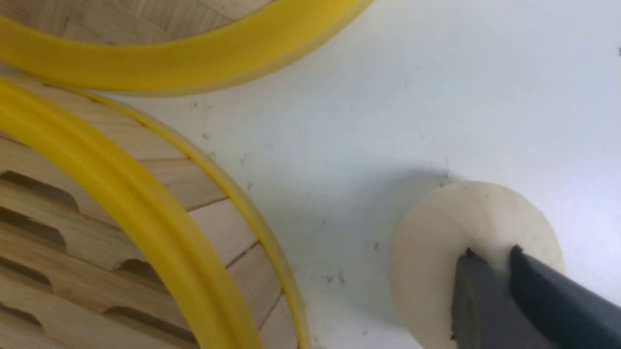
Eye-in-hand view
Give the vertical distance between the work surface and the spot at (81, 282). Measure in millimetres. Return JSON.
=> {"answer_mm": 30}
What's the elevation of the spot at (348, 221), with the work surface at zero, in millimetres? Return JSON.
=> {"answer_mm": 0}
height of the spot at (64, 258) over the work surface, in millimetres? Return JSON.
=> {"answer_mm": 30}
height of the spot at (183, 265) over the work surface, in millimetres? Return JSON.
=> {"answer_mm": 67}
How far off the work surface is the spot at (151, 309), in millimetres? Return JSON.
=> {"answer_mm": 31}
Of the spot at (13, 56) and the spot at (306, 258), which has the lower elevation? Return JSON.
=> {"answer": "spot at (306, 258)"}
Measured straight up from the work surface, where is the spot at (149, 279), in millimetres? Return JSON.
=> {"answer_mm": 29}
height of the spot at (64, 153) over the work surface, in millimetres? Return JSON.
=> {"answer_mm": 68}
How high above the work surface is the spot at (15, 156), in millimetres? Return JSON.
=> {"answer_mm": 33}
